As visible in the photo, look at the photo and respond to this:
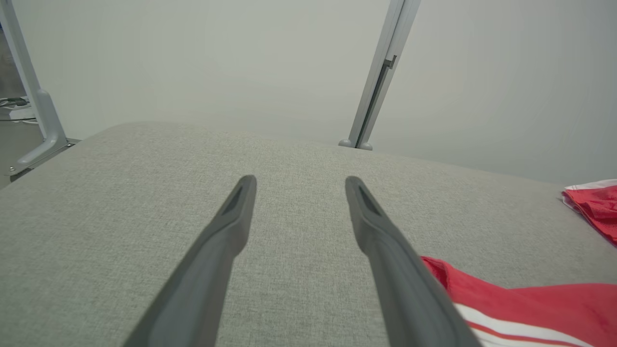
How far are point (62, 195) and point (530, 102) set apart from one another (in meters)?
1.033

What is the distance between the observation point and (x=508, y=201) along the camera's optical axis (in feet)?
1.173

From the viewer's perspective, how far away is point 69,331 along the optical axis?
14.4 centimetres

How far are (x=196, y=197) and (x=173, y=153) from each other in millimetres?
110

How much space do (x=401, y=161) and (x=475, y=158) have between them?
20.83 inches

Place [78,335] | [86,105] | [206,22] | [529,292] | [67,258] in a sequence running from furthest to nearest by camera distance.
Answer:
[86,105] → [206,22] → [529,292] → [67,258] → [78,335]

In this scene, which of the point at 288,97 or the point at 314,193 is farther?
the point at 288,97

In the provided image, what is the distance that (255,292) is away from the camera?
0.604 ft

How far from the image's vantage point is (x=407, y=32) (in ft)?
1.934

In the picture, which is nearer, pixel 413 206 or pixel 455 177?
pixel 413 206

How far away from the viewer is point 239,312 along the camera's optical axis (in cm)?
17.1

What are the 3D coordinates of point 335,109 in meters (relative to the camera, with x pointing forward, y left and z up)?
(0.710, -0.086, 0.175)

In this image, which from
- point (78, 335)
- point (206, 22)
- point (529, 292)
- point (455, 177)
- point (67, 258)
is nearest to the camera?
point (78, 335)

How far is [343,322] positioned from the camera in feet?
0.574

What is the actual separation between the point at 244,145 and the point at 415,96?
537 mm

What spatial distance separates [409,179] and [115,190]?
38.6cm

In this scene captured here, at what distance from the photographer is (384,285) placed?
67 millimetres

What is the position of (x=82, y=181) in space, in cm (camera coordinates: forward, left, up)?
(26.0, 25.4, -1.7)

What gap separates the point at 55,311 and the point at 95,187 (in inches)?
5.60

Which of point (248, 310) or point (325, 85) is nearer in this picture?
point (248, 310)

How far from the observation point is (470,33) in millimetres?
581

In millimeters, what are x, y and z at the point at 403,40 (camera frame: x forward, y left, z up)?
(601, -250, 328)

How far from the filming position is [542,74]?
61.8 centimetres
